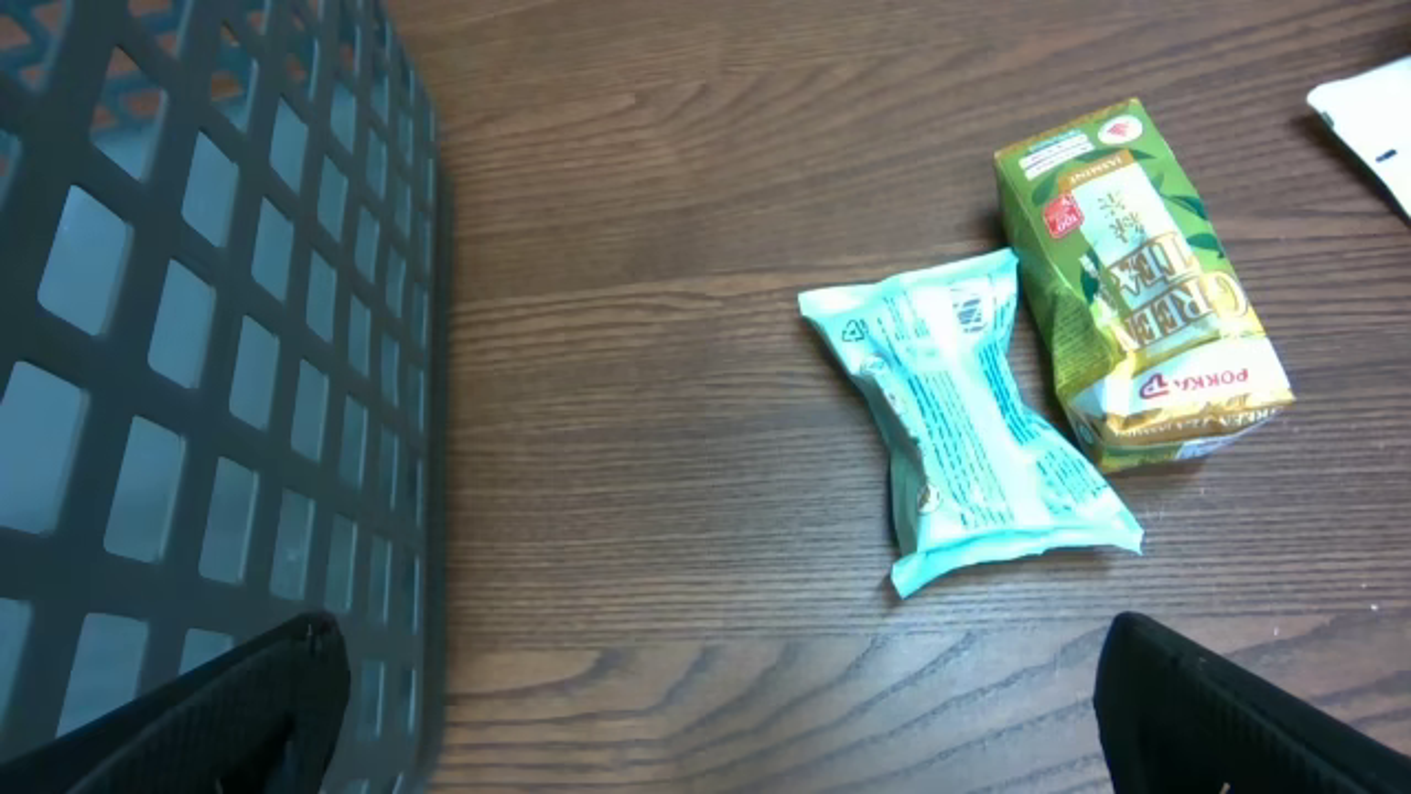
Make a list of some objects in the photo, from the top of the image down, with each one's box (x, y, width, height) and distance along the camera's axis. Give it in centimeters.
1. gray plastic basket: [0, 0, 450, 792]; 16.7 cm
2. green tea carton: [994, 99, 300, 373]; 23.4 cm
3. white plastic packet: [798, 249, 344, 349]; 24.2 cm

